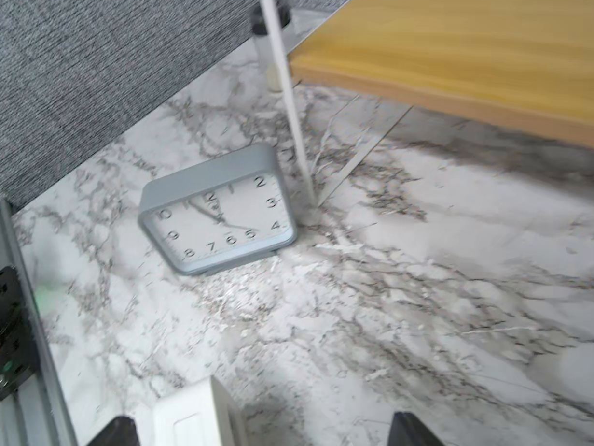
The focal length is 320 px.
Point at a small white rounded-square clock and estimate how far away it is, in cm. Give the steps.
Position in the image: (214, 212)
Opposite edges: (151, 239), (286, 191)
Size in pixels = sqrt((286 - 151)**2 + (239 - 191)**2) = 143 px
Real size ~ 14.9 cm
Distance from the camera = focal length * real size / size in pixels = 320 * 14.9 / 143 = 33.3 cm
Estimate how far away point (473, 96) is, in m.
0.188
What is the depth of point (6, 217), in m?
0.598
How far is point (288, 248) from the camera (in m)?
0.373
